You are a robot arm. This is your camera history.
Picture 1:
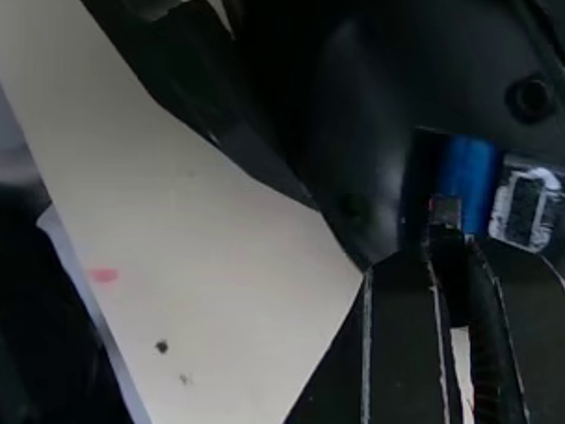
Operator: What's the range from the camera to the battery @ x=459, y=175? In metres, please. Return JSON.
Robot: {"result_m": 0.131}
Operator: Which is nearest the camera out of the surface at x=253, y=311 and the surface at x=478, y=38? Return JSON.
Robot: {"result": "surface at x=478, y=38"}
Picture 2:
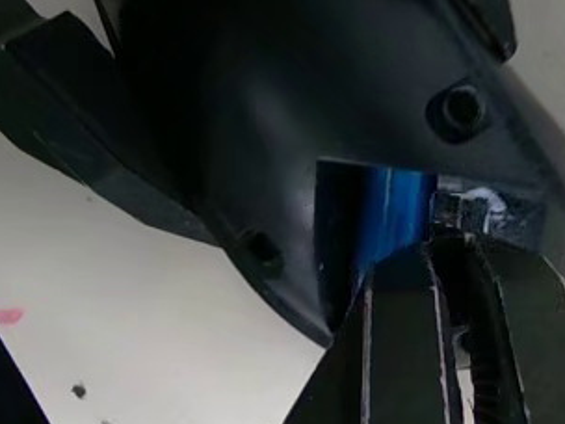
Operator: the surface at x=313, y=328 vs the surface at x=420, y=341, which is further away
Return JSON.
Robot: {"result": "surface at x=313, y=328"}
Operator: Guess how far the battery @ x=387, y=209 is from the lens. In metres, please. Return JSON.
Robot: {"result_m": 0.110}
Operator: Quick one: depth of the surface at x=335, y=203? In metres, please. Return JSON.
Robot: {"result_m": 0.114}
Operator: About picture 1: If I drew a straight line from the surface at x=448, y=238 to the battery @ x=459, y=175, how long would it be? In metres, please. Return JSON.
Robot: {"result_m": 0.038}
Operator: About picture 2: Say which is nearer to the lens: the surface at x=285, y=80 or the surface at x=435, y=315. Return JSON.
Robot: {"result": "surface at x=435, y=315"}
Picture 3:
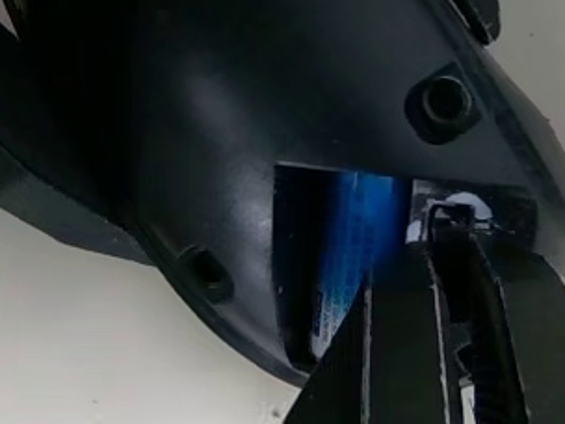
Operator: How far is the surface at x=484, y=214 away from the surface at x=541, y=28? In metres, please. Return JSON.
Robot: {"result_m": 0.033}
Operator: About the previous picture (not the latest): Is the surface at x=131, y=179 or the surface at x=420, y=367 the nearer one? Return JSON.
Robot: {"result": "surface at x=420, y=367"}
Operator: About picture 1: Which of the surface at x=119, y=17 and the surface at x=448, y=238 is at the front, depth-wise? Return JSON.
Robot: {"result": "surface at x=448, y=238"}
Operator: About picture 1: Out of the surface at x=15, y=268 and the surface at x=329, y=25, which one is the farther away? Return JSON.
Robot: {"result": "surface at x=15, y=268"}
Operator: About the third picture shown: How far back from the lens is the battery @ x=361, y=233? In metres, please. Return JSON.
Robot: {"result_m": 0.100}
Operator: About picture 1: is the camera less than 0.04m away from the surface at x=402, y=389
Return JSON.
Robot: {"result": false}
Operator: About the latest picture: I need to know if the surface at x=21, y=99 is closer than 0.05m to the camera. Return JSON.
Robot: {"result": false}
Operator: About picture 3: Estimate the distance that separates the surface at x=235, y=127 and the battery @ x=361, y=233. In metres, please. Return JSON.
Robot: {"result_m": 0.022}
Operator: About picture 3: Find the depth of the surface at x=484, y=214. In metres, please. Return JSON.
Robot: {"result_m": 0.096}
